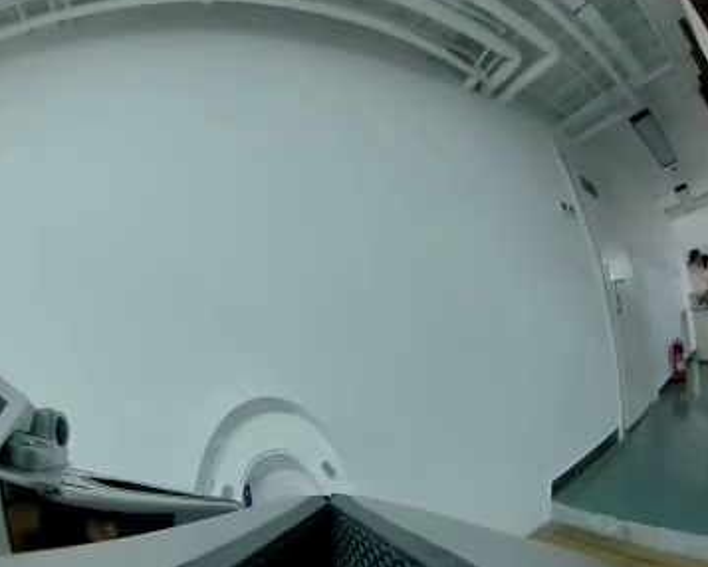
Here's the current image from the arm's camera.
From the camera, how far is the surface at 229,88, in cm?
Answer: Approximately 100.6 centimeters.
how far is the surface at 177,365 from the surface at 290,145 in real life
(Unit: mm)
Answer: Approximately 796 millimeters.
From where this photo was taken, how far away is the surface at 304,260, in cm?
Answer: Approximately 88.6 centimeters.
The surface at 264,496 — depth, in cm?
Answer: Approximately 53.9 centimeters.
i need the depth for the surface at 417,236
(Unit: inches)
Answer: Approximately 43.2 inches.
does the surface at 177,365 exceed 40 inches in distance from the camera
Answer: No.
